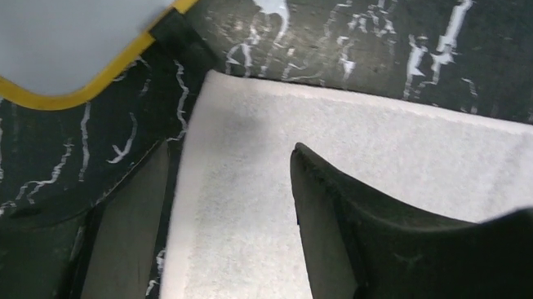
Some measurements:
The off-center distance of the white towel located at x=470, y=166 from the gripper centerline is 5.5 inches to the right.
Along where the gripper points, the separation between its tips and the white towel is 0.9 inches.
